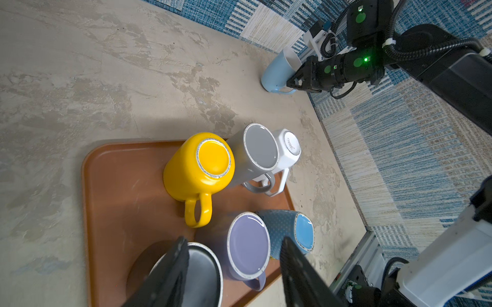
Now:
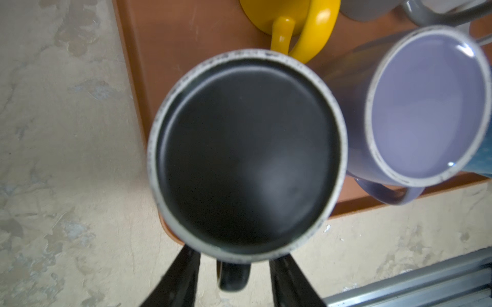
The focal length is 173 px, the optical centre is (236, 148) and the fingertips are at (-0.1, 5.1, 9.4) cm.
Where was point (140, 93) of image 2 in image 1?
[92, 266]
